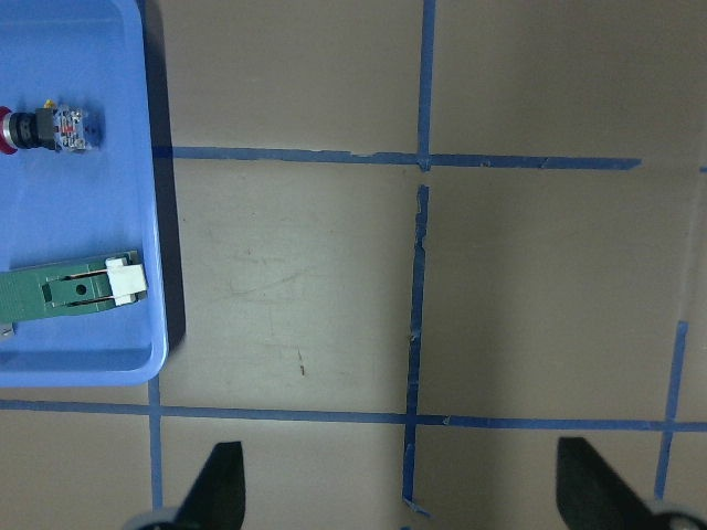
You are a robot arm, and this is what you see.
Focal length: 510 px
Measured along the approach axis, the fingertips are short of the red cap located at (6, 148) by 0.27 meters.
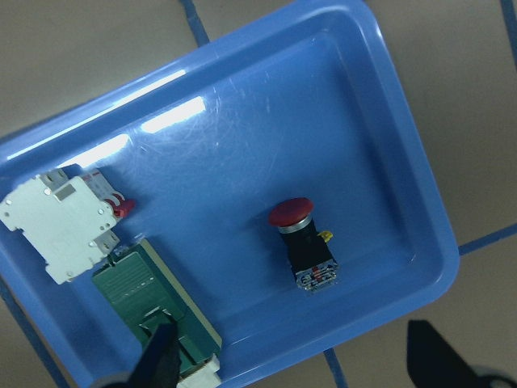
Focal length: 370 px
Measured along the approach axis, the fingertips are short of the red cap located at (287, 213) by 0.13 meters.
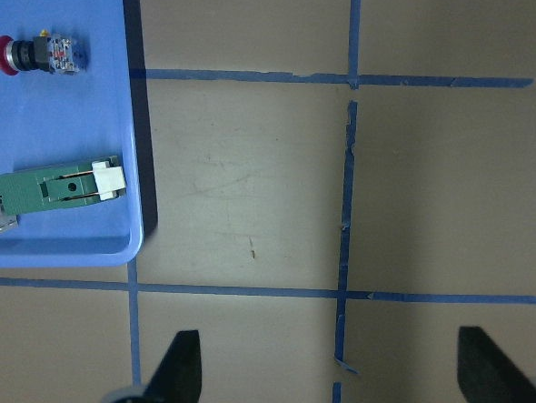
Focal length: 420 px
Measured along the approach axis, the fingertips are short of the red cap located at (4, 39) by 0.27 meters.
